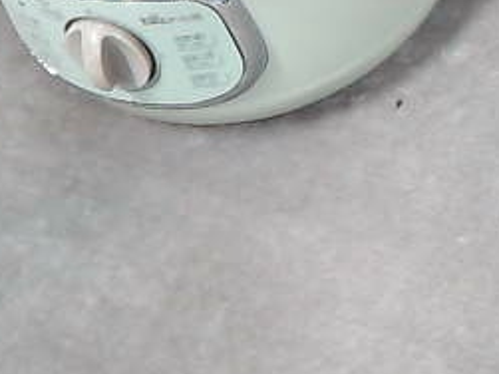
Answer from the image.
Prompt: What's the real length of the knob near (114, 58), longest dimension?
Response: 3.9 cm

